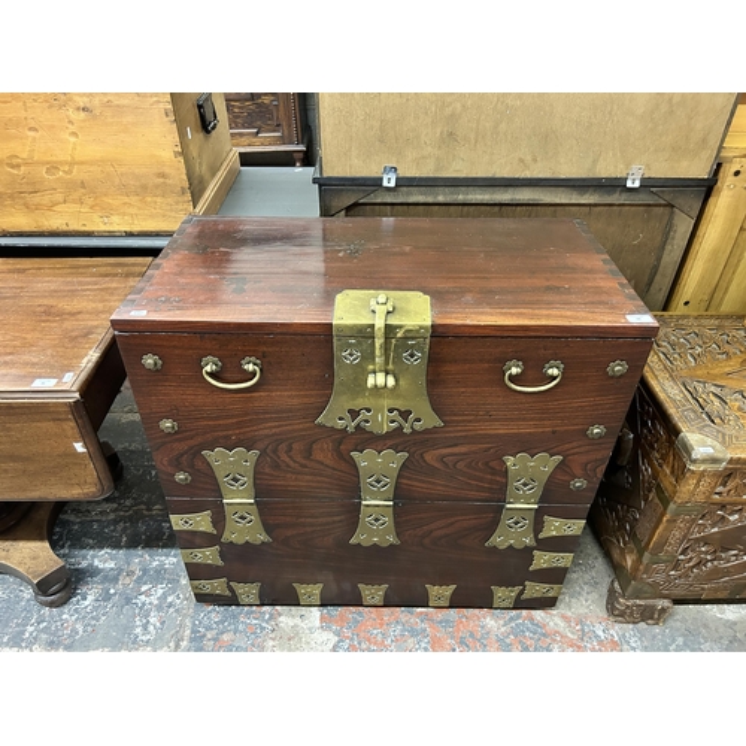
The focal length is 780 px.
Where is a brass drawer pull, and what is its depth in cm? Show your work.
Location: (218, 366)
Edge pixels: (202, 370), (260, 373)
Size in the image = √((260 − 202)² + (373 − 370)²) = 58 px
Physical size ≈ 9.6 cm
Distance = focal length × physical size ÷ size in the image = 780 × 9.6 ÷ 58 = 129.1 cm
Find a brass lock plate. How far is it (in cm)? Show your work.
Location: (381, 363)
Edge pixels: (378, 433), (384, 291)
Size in the image = √((384 − 378)² + (433 − 291)²) = 142 px
Physical size ≈ 23.3 cm
Distance = focal length × physical size ÷ size in the image = 780 × 23.3 ÷ 142 = 128.0 cm
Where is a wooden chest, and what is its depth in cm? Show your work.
Location: (381, 406)
Edge pixels: (139, 406), (631, 393)
Size in the image = √((631 − 139)² + (406 − 393)²) = 492 px
Physical size ≈ 87.4 cm
Distance = focal length × physical size ÷ size in the image = 780 × 87.4 ÷ 492 = 138.6 cm
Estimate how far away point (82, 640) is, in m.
1.622
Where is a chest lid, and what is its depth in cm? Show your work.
Location: (390, 266)
Edge pixels: (143, 279), (631, 288)
Size in the image = √((631 − 143)² + (288 − 279)²) = 488 px
Physical size ≈ 85.6 cm
Distance = focal length × physical size ÷ size in the image = 780 × 85.6 ÷ 488 = 136.8 cm
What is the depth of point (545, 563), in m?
1.579
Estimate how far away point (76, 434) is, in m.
1.433
